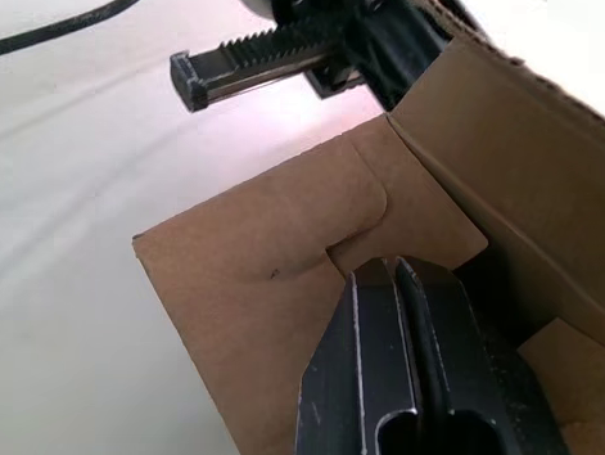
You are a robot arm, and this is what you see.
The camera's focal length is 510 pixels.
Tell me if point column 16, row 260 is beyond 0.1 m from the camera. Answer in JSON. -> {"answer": true}
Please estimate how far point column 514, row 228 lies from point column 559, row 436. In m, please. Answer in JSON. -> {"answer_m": 0.041}
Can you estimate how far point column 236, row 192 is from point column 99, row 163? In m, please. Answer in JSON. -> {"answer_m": 0.124}
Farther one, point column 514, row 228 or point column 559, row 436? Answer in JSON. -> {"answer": "point column 514, row 228"}
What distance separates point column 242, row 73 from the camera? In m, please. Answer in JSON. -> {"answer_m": 0.136}
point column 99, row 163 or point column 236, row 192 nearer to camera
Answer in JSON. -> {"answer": "point column 236, row 192"}
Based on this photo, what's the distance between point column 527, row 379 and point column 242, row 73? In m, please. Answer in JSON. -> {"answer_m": 0.105}
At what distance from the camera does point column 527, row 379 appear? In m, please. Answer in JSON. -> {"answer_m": 0.062}
